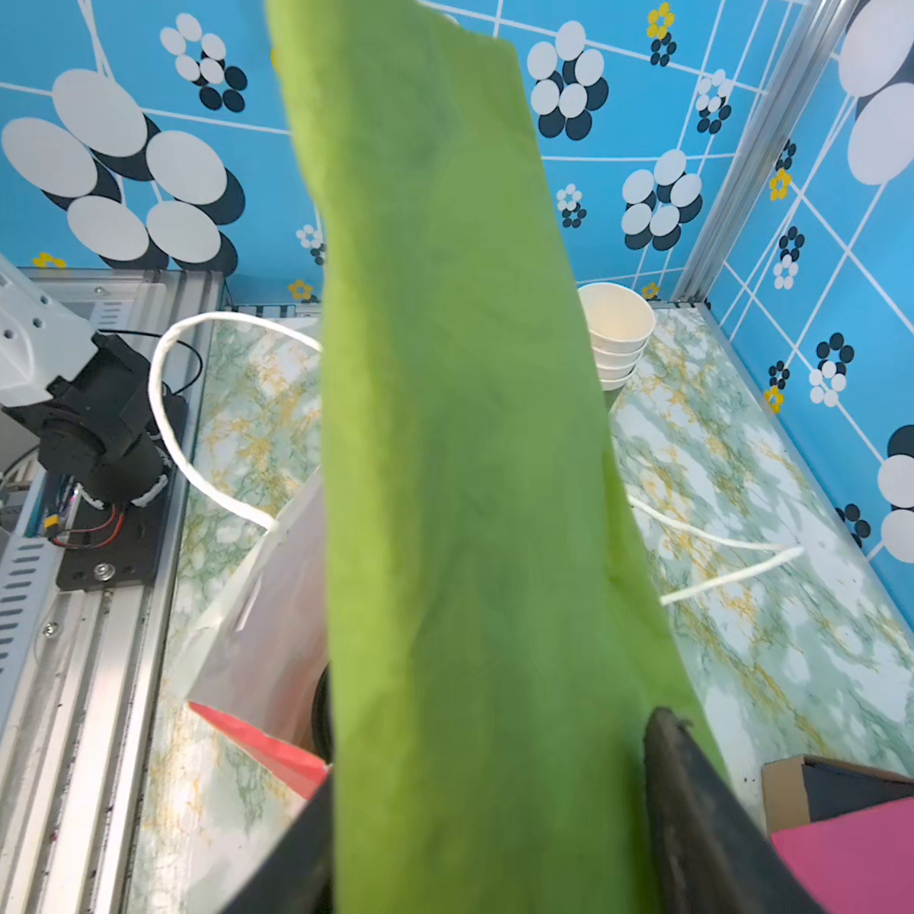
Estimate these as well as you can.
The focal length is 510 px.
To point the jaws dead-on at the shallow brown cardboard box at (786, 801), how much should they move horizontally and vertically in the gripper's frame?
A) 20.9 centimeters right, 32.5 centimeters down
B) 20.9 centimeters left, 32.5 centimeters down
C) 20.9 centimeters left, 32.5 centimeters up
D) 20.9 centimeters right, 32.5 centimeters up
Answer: A)
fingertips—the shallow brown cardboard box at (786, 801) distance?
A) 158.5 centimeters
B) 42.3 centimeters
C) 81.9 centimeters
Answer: B)
